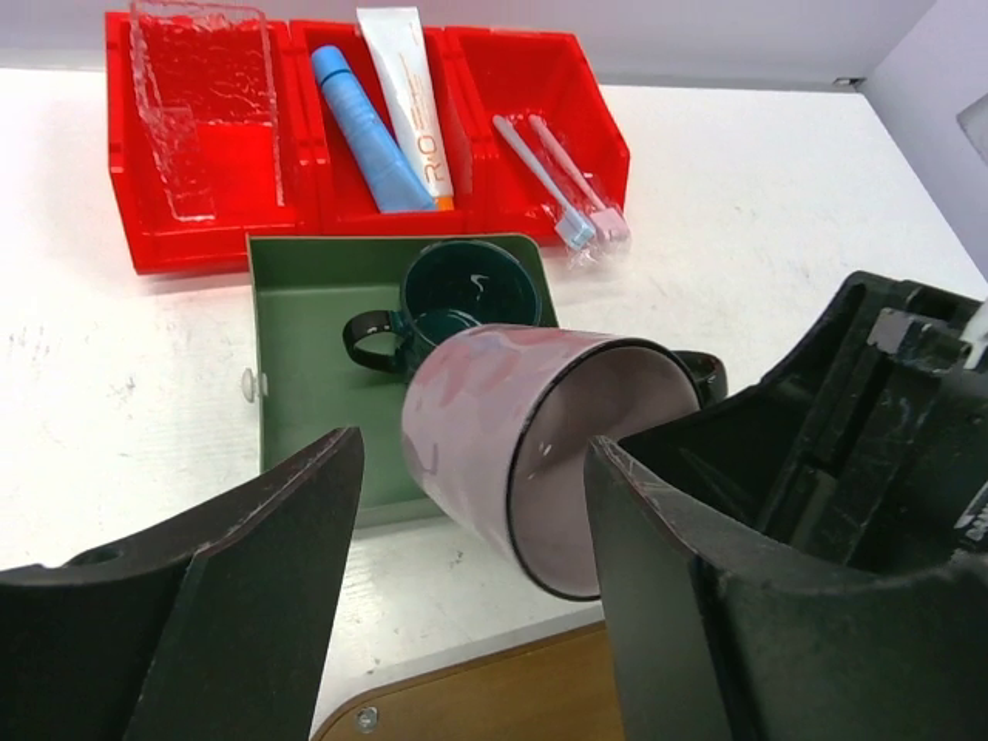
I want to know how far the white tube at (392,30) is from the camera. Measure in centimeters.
46.1 cm
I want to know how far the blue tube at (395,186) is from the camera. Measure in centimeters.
45.8 cm
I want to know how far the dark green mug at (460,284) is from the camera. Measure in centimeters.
41.9 cm
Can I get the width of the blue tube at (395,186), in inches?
1.2 in
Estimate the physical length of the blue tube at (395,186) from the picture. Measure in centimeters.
14.0 cm
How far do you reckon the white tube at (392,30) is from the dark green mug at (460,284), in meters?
0.214 m
